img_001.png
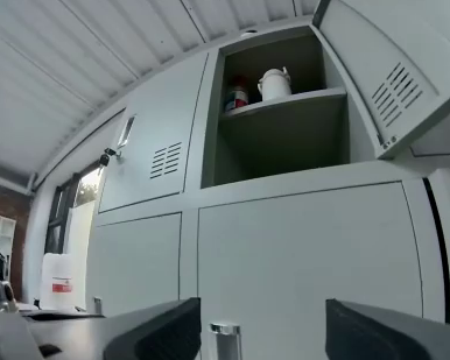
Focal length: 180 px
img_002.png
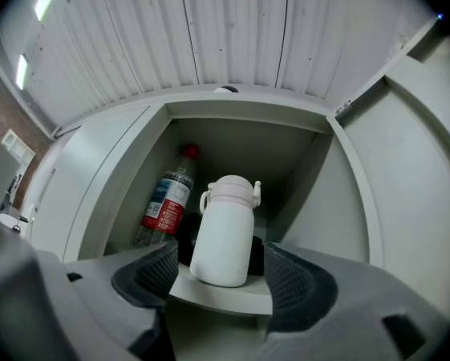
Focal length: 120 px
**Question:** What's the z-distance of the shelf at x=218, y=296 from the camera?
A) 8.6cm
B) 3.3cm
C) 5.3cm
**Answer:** A

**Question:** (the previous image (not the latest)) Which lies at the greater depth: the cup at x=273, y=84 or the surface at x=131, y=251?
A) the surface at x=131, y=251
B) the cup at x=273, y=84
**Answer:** B

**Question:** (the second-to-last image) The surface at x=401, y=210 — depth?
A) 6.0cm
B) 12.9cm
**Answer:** B

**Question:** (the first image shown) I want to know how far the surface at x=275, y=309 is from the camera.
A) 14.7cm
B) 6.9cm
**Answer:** A

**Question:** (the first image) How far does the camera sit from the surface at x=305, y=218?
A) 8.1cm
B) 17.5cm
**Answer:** B

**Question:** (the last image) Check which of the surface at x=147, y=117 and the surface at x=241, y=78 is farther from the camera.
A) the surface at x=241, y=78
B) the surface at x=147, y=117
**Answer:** A

